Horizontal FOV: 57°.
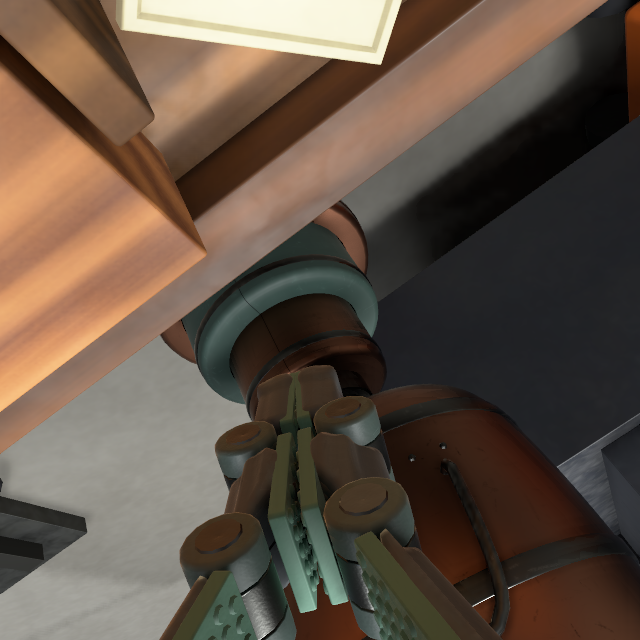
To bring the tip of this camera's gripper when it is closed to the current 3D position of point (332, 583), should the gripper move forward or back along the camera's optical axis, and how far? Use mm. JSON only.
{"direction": "back", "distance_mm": 52}

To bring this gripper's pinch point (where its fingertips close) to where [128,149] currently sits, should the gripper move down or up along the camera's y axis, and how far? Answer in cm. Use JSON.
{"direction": "up", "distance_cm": 10.2}

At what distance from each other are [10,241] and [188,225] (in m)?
0.068

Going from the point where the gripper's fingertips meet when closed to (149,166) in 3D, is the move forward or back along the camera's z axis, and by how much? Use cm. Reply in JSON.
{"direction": "forward", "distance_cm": 8.4}

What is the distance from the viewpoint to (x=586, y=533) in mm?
513

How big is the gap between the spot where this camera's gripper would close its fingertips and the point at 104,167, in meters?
0.115

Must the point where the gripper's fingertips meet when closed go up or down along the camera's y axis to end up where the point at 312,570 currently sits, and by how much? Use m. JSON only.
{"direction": "down", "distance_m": 0.021}

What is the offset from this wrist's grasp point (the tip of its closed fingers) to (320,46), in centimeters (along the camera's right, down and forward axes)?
(0.4, -11.4, 0.7)

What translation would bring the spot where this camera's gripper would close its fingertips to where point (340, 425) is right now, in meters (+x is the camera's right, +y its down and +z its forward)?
(0.009, -0.007, -0.030)

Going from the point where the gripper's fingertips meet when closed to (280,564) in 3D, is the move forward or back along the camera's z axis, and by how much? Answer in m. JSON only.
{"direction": "back", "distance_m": 0.044}

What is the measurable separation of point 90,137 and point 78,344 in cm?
9.3

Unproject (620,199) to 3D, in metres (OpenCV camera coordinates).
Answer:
(0.593, -0.238, 1.158)

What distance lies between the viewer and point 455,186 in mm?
1665

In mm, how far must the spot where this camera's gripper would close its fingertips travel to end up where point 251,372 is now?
636

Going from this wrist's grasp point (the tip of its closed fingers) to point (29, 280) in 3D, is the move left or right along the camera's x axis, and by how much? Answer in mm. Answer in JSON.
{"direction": "left", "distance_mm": 105}

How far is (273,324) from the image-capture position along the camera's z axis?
0.802 meters

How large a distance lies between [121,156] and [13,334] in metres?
0.084

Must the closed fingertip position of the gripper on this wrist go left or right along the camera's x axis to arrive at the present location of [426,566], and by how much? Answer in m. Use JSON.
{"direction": "right", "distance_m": 0.022}

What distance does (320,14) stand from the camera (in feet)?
0.562

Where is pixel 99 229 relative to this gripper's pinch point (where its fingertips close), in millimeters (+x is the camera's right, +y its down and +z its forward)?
(-78, -66, 49)
